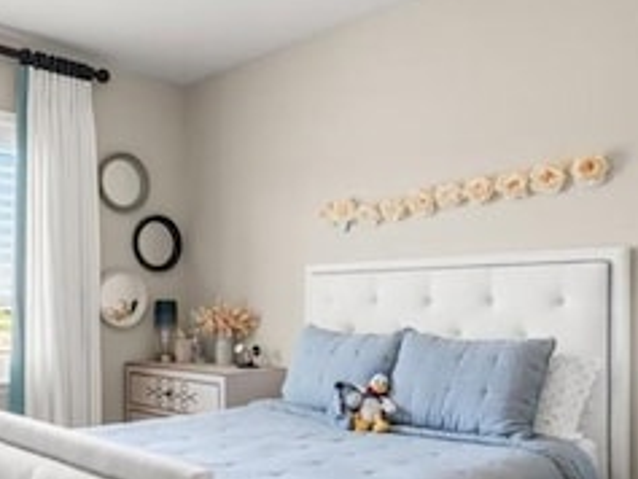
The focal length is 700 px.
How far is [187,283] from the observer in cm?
451

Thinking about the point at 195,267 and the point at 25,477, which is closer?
the point at 25,477

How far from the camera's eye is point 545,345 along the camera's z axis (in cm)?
275

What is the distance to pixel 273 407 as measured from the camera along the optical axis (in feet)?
10.2

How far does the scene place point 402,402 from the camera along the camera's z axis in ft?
9.07

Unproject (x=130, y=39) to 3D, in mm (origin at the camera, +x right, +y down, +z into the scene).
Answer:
(-1059, -1090, 3824)

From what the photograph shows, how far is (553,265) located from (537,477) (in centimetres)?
98

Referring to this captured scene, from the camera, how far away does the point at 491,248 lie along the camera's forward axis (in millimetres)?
3207

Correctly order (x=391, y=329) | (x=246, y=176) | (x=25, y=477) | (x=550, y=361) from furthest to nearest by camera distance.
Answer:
(x=246, y=176) > (x=391, y=329) > (x=550, y=361) > (x=25, y=477)

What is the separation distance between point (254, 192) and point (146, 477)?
10.0 ft

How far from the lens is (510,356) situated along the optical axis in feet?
8.81

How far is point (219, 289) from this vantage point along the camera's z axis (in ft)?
14.3

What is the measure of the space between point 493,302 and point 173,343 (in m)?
2.06

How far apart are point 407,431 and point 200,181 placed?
245cm

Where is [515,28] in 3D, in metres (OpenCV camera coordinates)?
(0.79, -0.88, 3.24)

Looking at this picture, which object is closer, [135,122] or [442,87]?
[442,87]

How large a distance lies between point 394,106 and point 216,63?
4.17 ft

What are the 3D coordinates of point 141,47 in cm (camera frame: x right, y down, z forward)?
(-103, -108, 395)

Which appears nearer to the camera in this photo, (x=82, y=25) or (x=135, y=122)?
(x=82, y=25)

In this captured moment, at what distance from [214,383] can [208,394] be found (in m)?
0.07

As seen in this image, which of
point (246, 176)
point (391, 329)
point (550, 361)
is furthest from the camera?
point (246, 176)

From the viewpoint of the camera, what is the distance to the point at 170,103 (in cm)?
459

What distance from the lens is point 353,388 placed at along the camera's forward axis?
9.42 ft
